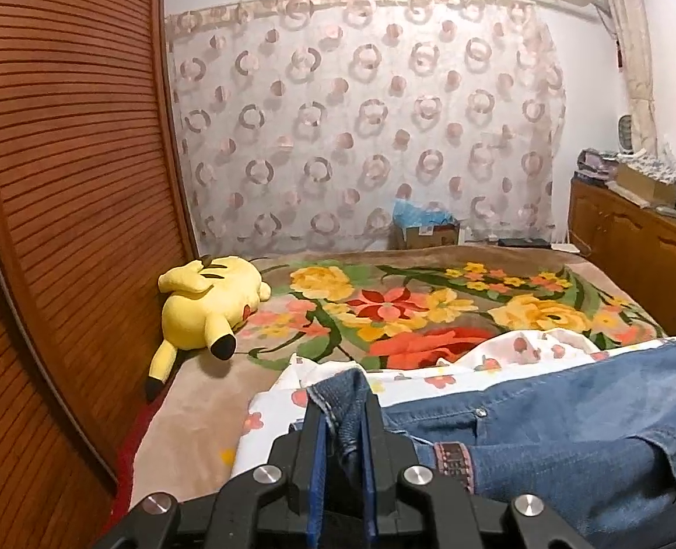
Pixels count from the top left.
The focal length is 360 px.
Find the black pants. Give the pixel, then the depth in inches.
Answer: black pants not found
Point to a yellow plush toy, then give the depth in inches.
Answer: x=207, y=306, 32.1 inches
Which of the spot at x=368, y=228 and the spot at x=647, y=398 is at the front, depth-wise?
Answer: the spot at x=647, y=398
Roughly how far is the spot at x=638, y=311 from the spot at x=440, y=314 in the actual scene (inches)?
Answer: 28.4 inches
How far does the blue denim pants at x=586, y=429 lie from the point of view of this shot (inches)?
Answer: 9.3 inches
